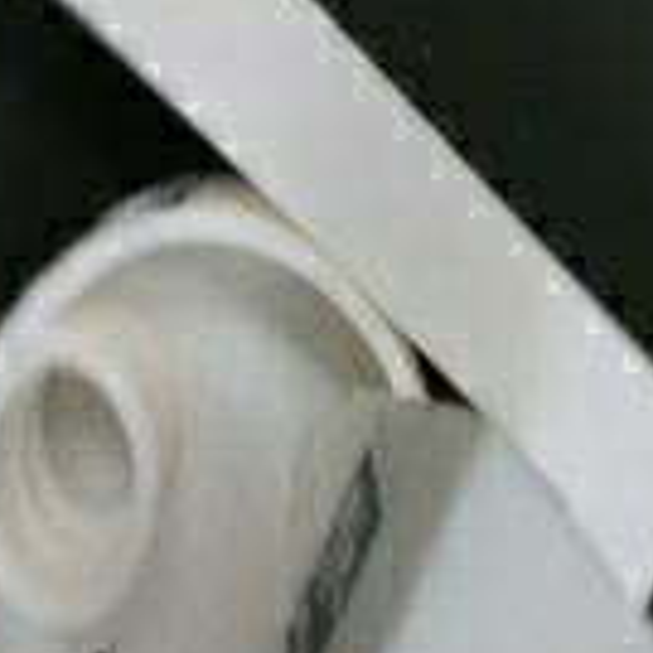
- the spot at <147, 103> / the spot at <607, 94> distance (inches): 3.7
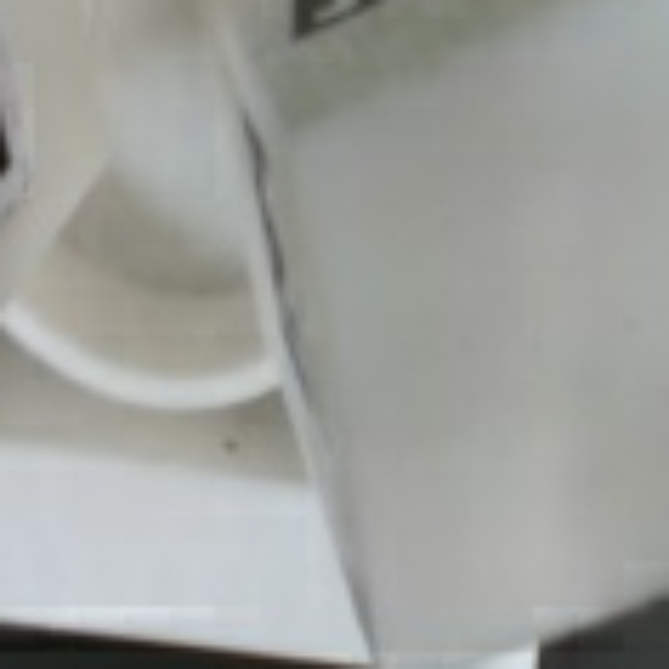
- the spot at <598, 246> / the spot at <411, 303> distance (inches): 0.6
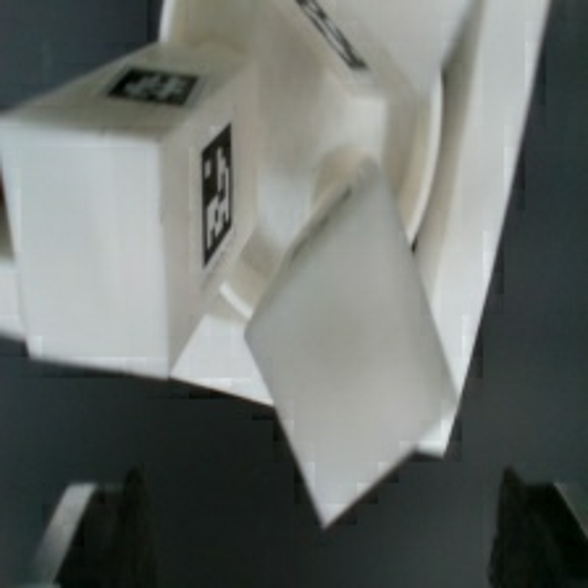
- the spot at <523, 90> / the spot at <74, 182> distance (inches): 5.4
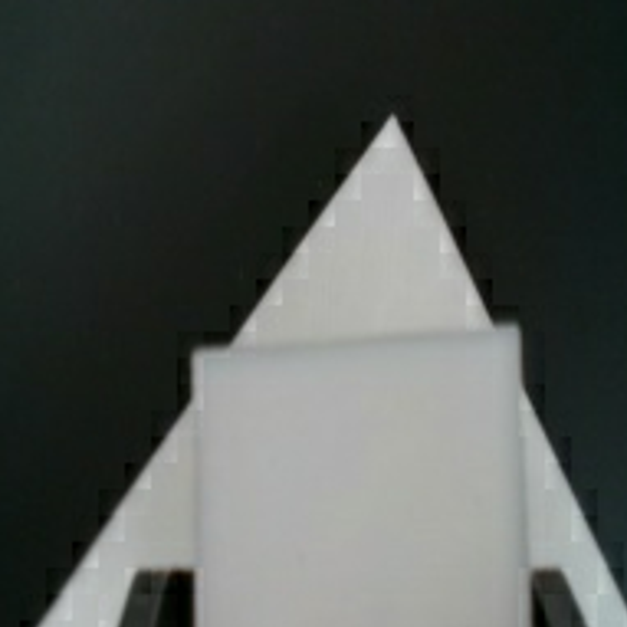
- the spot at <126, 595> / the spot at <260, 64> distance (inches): 3.4
